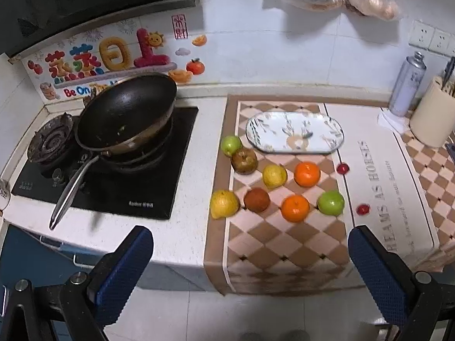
- If each half of the frame held a separate inventory, which half's inventory, right or left, would be missing the black wok?
- Right.
- Dragging the black wok to the left in the image: away from the centre or toward the centre?
- Away from the centre.
